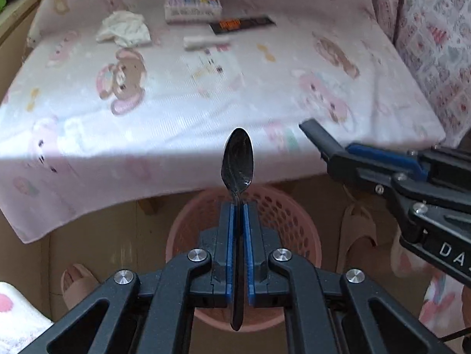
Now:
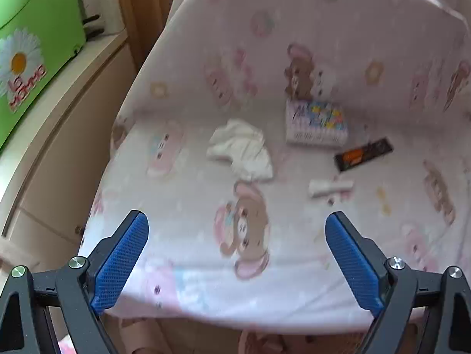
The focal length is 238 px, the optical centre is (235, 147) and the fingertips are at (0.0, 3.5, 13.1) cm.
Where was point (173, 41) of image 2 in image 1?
out of view
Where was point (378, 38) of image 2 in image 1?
out of view
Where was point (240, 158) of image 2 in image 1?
[122, 34]
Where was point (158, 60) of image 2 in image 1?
out of view
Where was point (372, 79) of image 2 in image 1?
out of view
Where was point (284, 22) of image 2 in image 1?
out of view
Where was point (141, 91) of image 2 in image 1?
[46, 9]
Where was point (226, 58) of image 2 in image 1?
out of view
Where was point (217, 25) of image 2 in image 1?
out of view
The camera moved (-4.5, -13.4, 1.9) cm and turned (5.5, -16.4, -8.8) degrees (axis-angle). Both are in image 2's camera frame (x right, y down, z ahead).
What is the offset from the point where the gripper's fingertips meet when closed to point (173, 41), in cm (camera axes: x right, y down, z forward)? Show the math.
In image 1: out of view, so can't triangulate
Estimated depth: about 23.4 cm
Right of the camera: about -6.8 cm
Down from the camera: about -11.5 cm
Offset = (right, down, depth) - fingertips = (-6.8, -11.5, 23.4) - (0.0, 3.5, 13.1) = (-6.8, -15.0, 10.3) cm
Between the fingers? no
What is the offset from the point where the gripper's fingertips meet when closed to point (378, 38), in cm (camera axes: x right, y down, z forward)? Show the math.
In image 1: out of view, so can't triangulate
Estimated depth: about 20.6 cm
Right of the camera: about 15.7 cm
Down from the camera: about -11.9 cm
Offset = (right, down, depth) - fingertips = (15.7, -11.9, 20.6) - (0.0, 3.5, 13.1) = (15.7, -15.4, 7.5) cm
Between the fingers? no
